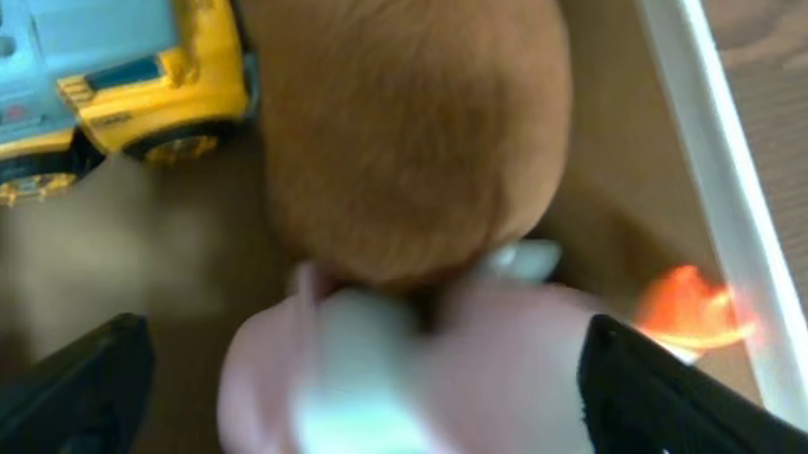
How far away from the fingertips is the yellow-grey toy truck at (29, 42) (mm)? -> 90
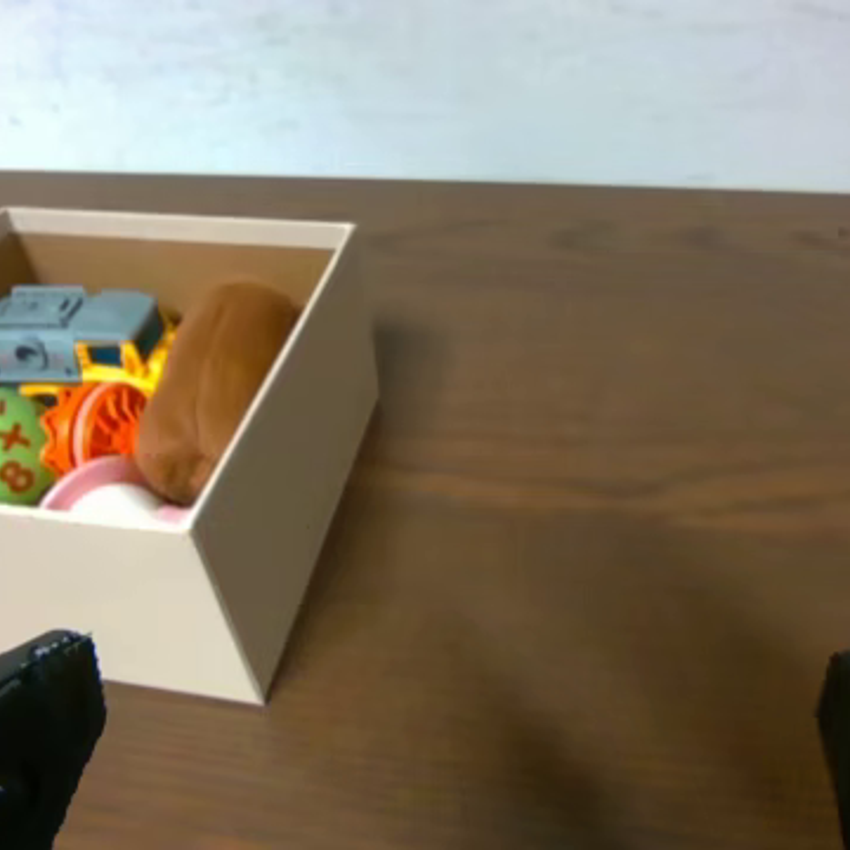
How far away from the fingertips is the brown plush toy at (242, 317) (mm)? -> 256
